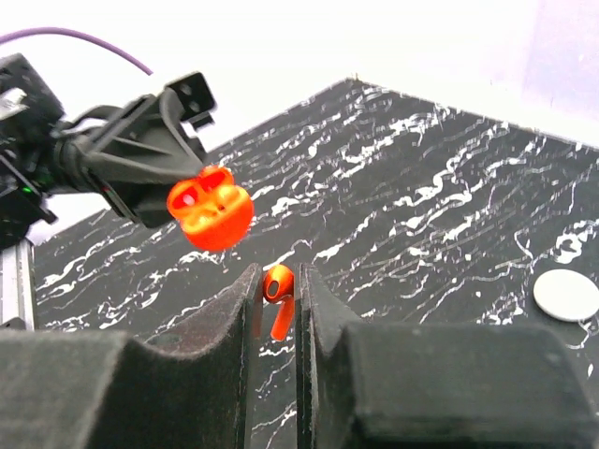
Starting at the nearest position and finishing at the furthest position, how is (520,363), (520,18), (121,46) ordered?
(520,363) → (520,18) → (121,46)

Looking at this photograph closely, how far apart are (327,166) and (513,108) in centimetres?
30.4

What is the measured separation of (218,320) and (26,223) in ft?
1.03

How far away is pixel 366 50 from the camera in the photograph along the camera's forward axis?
77.0 cm

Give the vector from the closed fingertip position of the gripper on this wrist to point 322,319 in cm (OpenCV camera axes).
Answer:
(1.3, 0.5, -6.4)

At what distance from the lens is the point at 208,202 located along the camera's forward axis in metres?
0.24

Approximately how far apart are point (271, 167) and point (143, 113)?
0.34 m

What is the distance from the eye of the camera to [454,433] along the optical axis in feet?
0.10

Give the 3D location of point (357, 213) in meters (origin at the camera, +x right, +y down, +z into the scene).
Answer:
(0.076, -0.019, 0.490)

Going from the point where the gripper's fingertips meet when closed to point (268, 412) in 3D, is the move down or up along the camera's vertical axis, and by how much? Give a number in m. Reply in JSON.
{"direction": "down", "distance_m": 0.148}

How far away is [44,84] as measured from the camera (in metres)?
0.29

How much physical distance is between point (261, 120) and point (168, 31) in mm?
233

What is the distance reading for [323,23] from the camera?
2.491 feet

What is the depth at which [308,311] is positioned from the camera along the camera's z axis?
0.09 metres

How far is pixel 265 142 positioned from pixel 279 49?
203 millimetres

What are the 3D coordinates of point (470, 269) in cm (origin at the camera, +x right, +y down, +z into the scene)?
(17.9, 4.4, 38.6)

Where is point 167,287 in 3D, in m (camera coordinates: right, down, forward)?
(-0.170, 0.076, 0.470)

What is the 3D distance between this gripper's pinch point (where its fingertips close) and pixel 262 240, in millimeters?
347

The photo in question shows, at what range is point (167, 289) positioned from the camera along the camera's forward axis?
46.9 cm

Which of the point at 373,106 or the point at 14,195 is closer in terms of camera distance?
the point at 14,195

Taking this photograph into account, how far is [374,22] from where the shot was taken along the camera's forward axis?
2.340 ft

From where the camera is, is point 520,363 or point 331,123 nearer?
point 520,363

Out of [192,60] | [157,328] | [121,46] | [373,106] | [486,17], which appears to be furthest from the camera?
[373,106]

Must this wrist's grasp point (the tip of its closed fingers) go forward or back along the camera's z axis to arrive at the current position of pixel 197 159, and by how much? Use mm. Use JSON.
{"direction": "forward", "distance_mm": 100}

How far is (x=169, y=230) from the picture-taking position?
0.56m

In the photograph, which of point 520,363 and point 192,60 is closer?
point 520,363

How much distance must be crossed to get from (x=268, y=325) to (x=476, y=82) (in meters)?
0.52
